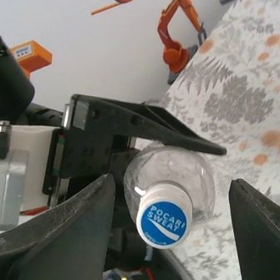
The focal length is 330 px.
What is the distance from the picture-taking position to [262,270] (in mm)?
91

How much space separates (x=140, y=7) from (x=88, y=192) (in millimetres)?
699

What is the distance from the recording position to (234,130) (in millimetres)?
578

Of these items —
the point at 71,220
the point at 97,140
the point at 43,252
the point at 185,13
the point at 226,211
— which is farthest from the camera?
the point at 185,13

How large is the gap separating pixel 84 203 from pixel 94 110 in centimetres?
12.6

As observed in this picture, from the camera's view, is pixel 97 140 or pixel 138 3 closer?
pixel 97 140

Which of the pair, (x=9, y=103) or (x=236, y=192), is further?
(x=9, y=103)

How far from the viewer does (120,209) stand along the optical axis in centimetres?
26.0

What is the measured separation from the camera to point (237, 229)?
12.5 cm

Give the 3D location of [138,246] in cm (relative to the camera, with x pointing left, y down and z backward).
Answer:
(0.2, 17.7, -55.1)

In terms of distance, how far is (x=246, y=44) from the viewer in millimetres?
665

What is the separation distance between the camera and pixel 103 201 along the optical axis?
0.126m

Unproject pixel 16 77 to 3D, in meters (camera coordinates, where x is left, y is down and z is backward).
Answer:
(0.097, -0.050, -0.274)

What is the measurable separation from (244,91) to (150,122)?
41.0 centimetres

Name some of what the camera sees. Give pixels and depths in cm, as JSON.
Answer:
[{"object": "blue-topped cap", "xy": [163, 215], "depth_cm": 17.2}]

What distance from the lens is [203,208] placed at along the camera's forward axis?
21.7 cm

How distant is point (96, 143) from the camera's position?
25.8 cm

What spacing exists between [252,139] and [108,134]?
0.349 m
